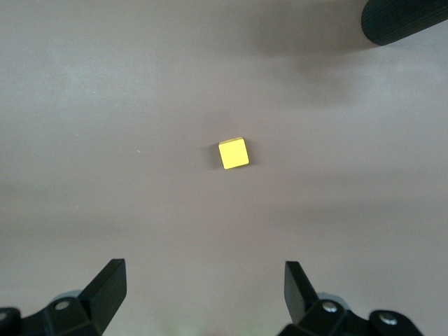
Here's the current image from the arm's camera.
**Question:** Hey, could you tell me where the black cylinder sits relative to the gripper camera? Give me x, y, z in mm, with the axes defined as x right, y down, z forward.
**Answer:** [267, -245, 442]

